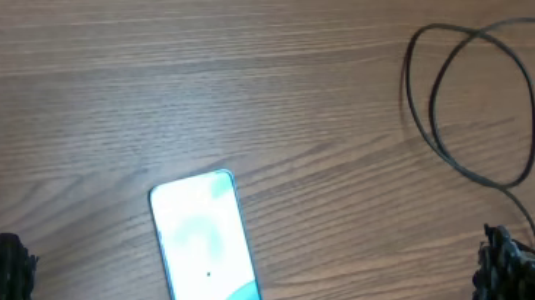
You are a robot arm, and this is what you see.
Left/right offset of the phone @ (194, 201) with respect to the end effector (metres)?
left: 0.057 m

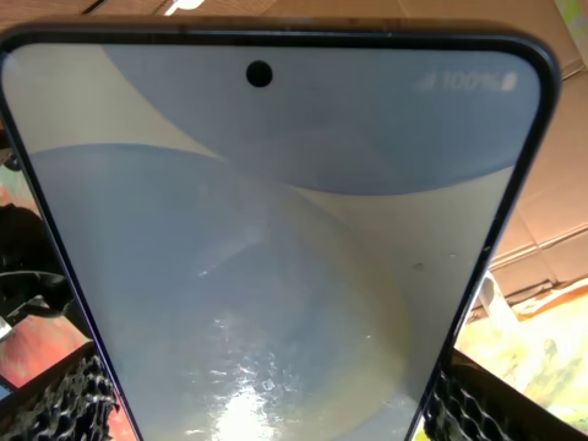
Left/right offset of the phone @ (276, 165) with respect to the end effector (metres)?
right: 0.001 m

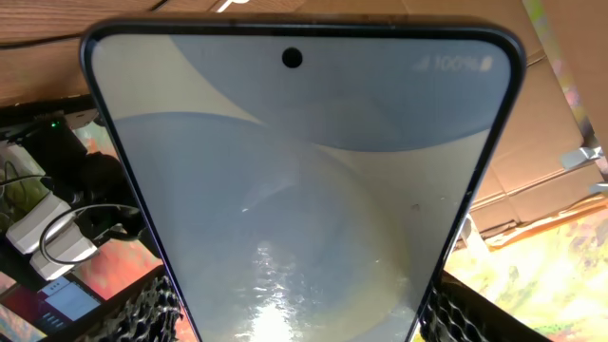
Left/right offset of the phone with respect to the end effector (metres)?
right: 0.001 m

